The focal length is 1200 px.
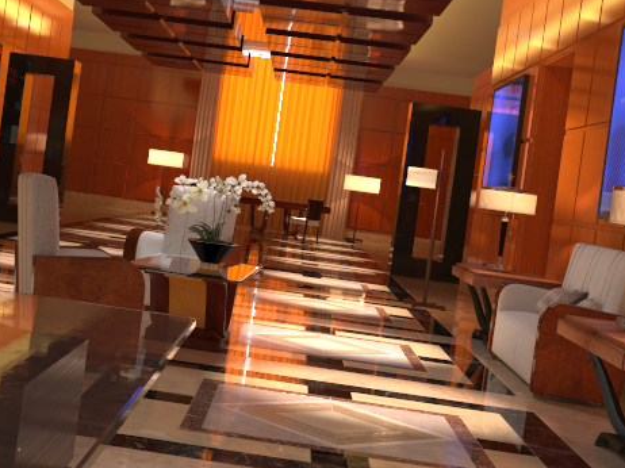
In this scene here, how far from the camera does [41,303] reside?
2574 millimetres

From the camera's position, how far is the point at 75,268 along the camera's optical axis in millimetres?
5789

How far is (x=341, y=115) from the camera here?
28712 millimetres

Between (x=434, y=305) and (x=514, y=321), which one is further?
(x=434, y=305)

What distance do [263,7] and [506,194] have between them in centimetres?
636

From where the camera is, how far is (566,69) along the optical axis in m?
12.5

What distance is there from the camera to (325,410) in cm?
597

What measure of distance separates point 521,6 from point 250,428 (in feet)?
32.9

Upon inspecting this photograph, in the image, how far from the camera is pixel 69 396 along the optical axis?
1622 mm

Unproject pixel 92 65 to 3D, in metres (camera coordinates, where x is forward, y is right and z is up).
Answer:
(28.74, -5.35, 4.10)

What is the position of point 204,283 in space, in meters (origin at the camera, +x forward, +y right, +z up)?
(7.24, -0.65, -0.30)

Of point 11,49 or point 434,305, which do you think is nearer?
point 434,305

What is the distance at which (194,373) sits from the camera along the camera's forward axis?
6.46m

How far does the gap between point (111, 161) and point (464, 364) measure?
21303 mm

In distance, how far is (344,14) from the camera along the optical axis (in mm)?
15118

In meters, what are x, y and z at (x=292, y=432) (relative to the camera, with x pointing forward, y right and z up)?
(5.33, -0.09, -0.87)

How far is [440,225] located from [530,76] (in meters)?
16.1

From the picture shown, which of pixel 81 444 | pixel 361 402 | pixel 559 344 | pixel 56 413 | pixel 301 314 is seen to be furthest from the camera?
pixel 301 314

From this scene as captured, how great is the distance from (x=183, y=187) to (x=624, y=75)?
3.39 meters

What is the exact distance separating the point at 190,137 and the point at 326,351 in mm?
21108

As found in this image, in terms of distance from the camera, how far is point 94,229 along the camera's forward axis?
18.6 m

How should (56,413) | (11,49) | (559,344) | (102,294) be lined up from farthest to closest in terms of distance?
1. (11,49)
2. (559,344)
3. (102,294)
4. (56,413)

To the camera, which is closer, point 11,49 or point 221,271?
point 221,271
